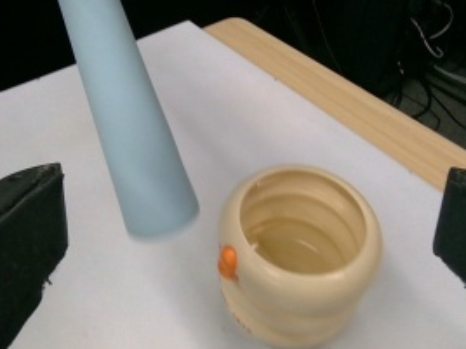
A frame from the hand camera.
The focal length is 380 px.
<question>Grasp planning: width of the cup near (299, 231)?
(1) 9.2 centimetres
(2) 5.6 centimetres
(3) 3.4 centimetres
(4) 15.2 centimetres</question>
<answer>(1)</answer>
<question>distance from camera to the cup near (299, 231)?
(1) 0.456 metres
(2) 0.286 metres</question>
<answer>(2)</answer>
